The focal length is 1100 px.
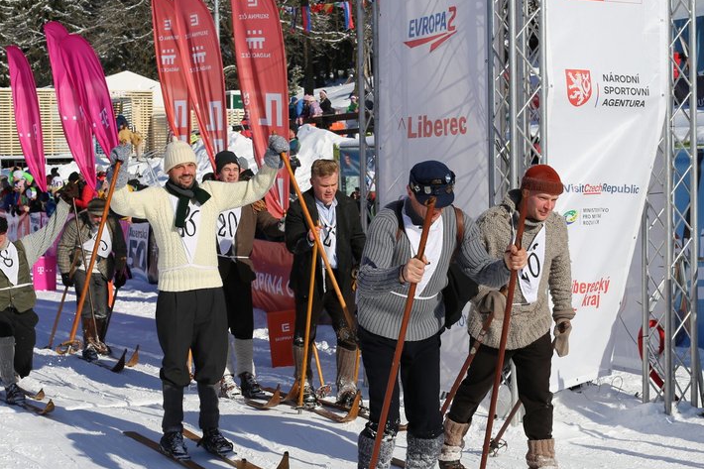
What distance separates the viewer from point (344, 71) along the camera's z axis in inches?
2139

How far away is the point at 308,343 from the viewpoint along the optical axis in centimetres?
886

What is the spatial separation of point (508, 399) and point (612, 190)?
70.0 inches

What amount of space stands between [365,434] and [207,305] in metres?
1.94

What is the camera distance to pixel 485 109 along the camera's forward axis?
8276 mm

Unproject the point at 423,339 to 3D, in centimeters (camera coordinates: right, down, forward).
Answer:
(36, 52, 542)

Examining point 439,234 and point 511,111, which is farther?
point 511,111

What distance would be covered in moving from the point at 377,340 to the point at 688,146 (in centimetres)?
453

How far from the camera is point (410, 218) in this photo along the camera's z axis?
5.30m

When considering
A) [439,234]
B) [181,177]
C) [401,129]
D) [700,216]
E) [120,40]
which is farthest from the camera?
[120,40]

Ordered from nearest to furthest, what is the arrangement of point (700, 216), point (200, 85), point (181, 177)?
point (181, 177) < point (700, 216) < point (200, 85)

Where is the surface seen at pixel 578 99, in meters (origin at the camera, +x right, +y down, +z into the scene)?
(1.69, -1.01, 8.13)

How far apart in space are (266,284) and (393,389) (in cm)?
1016

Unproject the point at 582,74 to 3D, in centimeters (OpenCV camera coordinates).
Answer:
(172, -119, 813)

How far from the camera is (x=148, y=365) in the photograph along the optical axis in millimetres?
11459

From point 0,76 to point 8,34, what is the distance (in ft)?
60.0

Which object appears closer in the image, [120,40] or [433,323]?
[433,323]

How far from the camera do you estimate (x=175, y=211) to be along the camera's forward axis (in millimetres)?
6920

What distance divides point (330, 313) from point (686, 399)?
10.3ft

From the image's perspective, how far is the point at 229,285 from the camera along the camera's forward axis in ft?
30.3

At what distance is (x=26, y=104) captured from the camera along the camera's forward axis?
2013cm

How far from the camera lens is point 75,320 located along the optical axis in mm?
11401

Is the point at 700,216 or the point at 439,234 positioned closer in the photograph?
the point at 439,234
